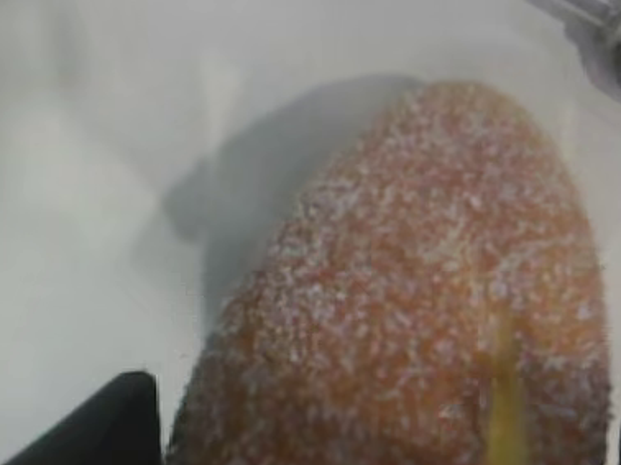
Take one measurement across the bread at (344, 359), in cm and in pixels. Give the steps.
Real size ≈ 5.5 cm
Opposite edges: (199, 359), (608, 359)
Apparent size = 608 - 199 = 409 px
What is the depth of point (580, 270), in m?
0.109
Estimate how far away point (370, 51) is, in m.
0.148
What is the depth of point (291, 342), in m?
0.099
